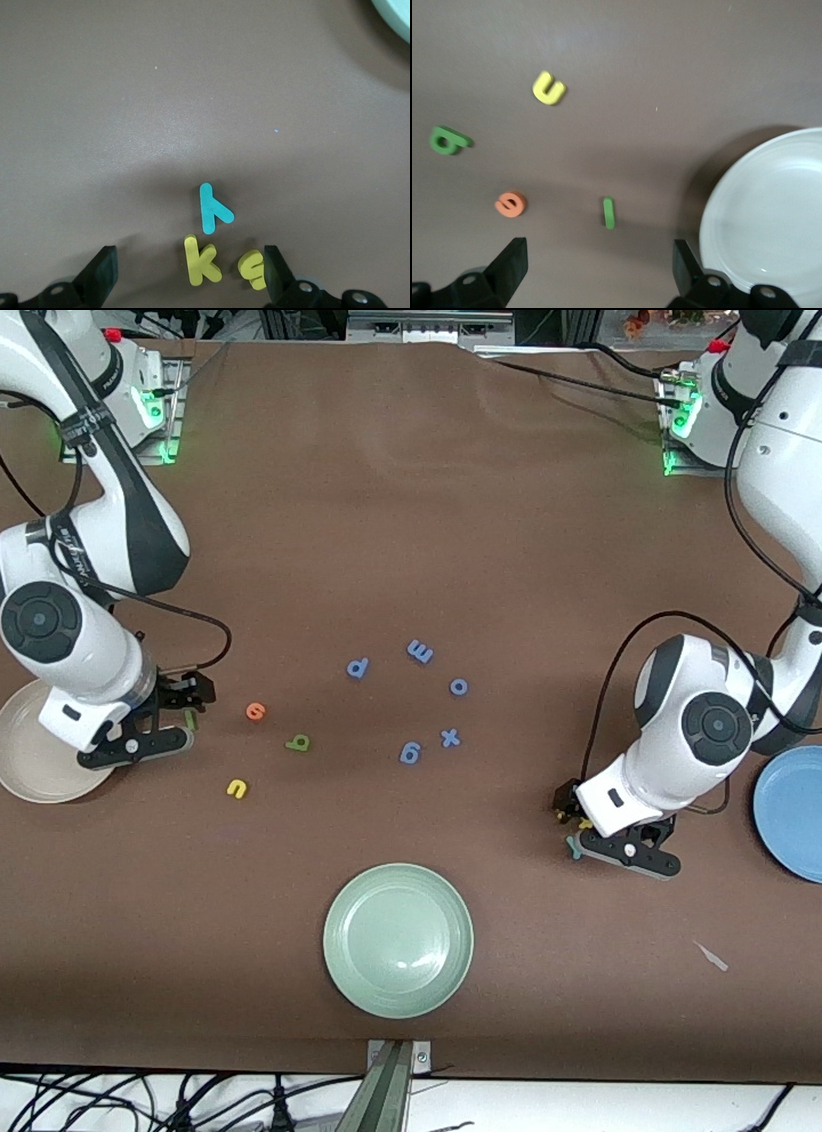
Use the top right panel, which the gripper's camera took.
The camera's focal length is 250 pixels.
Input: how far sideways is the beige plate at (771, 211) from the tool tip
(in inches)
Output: right 6.5 inches
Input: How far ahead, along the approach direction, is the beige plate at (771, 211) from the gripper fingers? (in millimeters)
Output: 81 millimeters
